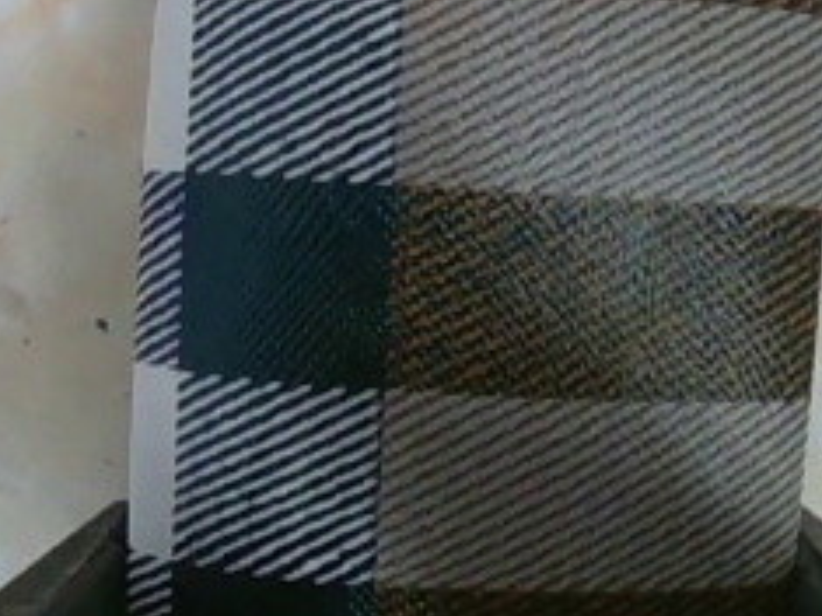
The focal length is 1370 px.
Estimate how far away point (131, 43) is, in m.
0.143
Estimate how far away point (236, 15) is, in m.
0.114
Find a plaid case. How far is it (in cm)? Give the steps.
Location: (491, 110)
Edges: (130, 486), (794, 525)
Apparent size = √((794 − 130)² + (525 − 486)²) = 665 px
Actual size ≈ 5.9 cm
Depth = focal length × actual size / apparent size = 1370 × 5.9 / 665 = 12.2 cm
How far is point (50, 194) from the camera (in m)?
0.145
